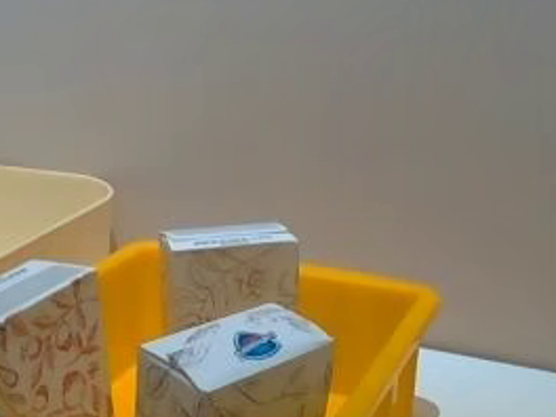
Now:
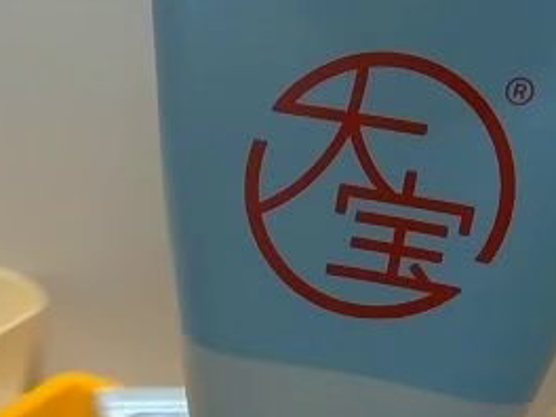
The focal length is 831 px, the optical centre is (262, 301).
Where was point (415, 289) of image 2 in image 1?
moved
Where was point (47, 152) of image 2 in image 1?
[96, 50]
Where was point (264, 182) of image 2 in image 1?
moved
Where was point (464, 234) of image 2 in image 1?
moved
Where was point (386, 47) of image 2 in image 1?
moved
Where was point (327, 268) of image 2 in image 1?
moved
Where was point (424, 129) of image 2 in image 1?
moved
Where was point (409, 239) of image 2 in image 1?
moved
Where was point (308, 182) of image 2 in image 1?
moved
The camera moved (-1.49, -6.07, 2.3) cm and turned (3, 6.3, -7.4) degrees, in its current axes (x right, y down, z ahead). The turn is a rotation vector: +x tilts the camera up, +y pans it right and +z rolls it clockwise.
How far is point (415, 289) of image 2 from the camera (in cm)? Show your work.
Match in image 1: it moved, so can't triangulate
Estimated depth ≈ 10.2 cm
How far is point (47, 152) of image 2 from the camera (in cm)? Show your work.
Match in image 1: (96, 50)
Lens distortion: small
With the camera's turn undone = (96, 50) rotated by (-3, -6.3, 7.4) degrees = (34, 66)
Parallax in y = 66 - 152 = -86 px
Pixels from centre = 66 - 301 = -235 px
Depth = (focal length * move down - pixels from centre * move ahead) / parallax = (831 * (-6.07) - (-235) * 2.3) / (-86) = (-5044.17 - (-540.5)) / (-86) = -4503.67 / (-86) = 52.4 cm
